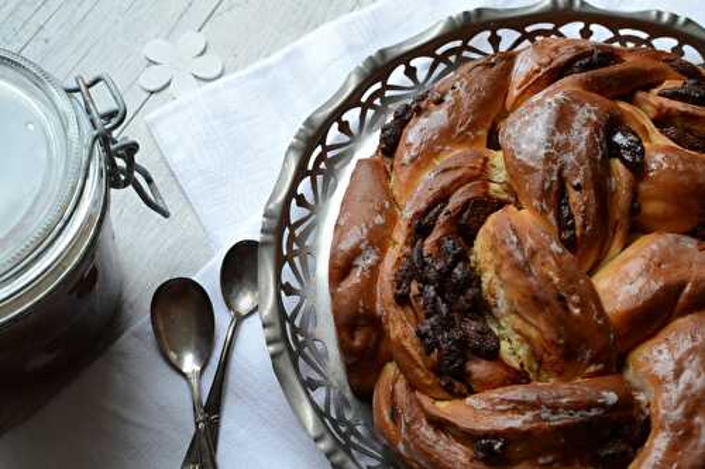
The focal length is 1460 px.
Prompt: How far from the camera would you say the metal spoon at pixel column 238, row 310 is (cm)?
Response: 65.8 cm

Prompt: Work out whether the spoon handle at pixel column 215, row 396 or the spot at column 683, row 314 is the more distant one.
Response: the spoon handle at pixel column 215, row 396

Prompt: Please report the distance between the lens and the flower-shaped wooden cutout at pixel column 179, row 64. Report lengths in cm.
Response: 71.5 cm

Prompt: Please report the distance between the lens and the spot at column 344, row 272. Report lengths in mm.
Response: 581 mm

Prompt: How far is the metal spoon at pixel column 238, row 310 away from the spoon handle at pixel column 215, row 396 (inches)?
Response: 1.6 in

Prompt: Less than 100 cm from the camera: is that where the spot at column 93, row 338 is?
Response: yes

